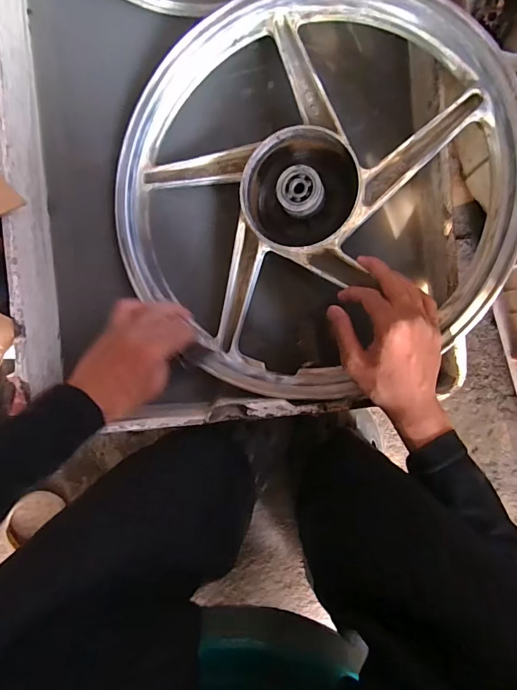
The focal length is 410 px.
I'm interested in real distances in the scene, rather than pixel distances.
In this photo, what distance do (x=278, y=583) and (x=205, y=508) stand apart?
19.7cm

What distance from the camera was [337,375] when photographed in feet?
1.48

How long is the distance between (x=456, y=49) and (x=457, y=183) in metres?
0.18

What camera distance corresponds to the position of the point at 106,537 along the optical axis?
39.9cm

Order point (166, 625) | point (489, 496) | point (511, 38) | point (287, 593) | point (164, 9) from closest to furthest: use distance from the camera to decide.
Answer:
point (489, 496)
point (166, 625)
point (511, 38)
point (164, 9)
point (287, 593)

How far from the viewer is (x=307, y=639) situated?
17.20 inches

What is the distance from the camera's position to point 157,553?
0.43 meters

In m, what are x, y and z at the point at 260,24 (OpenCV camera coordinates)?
(0.002, -0.358, 0.455)

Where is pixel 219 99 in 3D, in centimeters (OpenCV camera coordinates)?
(-4.7, -30.1, 50.0)

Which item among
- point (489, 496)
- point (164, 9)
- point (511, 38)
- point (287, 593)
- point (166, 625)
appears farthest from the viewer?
point (287, 593)

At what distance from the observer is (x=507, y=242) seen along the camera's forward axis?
0.39 m

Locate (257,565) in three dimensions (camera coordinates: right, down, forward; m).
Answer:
(-0.001, 0.299, 0.560)

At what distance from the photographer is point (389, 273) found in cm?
40.8

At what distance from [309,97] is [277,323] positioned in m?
0.28

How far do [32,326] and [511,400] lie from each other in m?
0.62

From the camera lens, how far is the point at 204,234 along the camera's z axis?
0.50 metres

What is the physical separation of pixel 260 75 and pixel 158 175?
17.5 cm

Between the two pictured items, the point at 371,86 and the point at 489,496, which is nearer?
the point at 489,496

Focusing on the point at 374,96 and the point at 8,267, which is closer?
the point at 8,267

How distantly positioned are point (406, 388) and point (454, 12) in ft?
1.21

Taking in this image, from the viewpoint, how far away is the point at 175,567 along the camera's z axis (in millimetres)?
428

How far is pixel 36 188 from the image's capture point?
47.8cm

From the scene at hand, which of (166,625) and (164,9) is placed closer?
(166,625)
